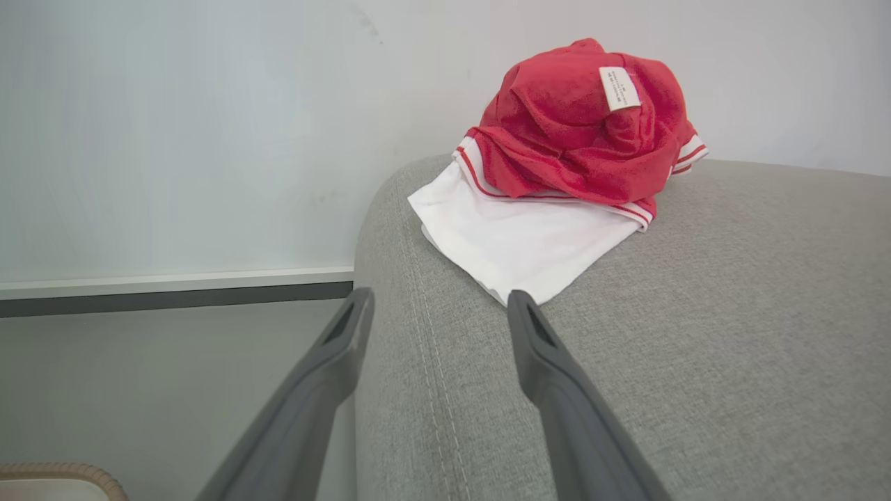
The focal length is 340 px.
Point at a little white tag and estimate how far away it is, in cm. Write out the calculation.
Position in the image: (619, 88)
Endpoints: (615, 66), (625, 108)
Span in the image = sqrt((625 - 615)**2 + (108 - 66)**2) = 43 px
Physical span ~ 2.6 cm
Distance = focal length * physical span / span in the image = 340 * 2.6 / 43 = 20.6 cm
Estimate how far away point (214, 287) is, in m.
0.545
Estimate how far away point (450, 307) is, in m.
0.194
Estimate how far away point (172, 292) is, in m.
0.544
